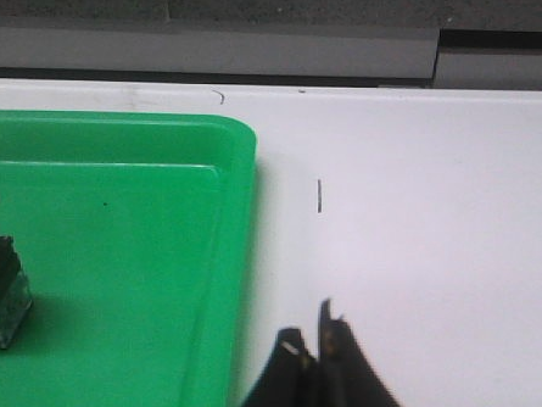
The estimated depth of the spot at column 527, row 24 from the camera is 18.9 in.
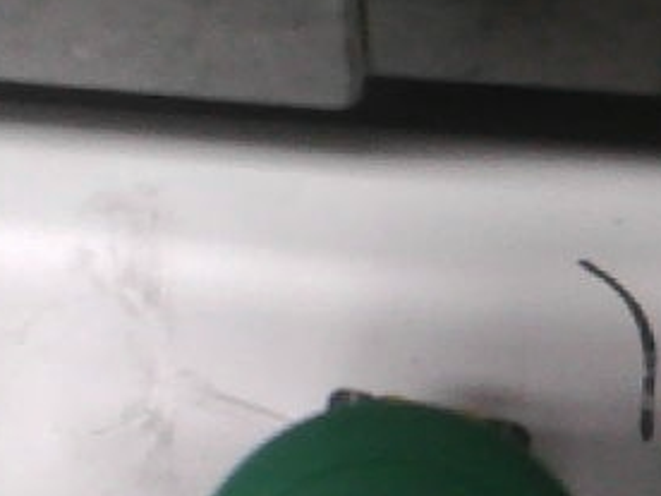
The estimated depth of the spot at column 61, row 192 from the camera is 7.5 in.
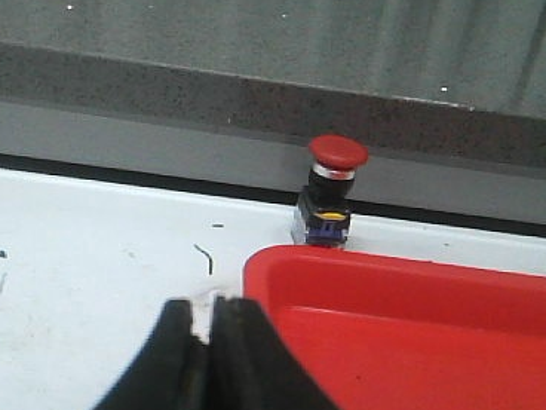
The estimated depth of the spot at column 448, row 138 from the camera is 21.0 in.
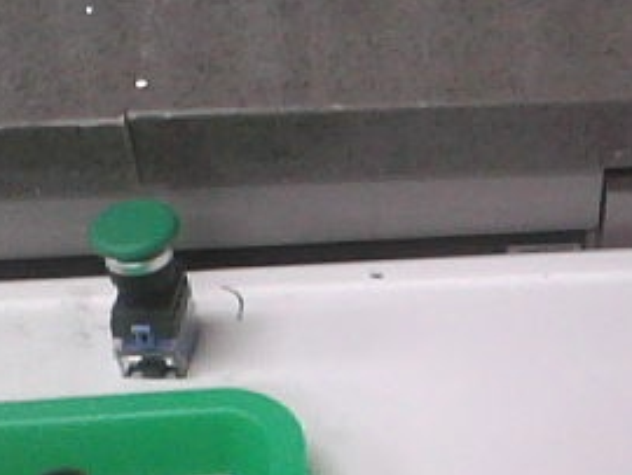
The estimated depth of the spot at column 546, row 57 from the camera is 22.0 in.
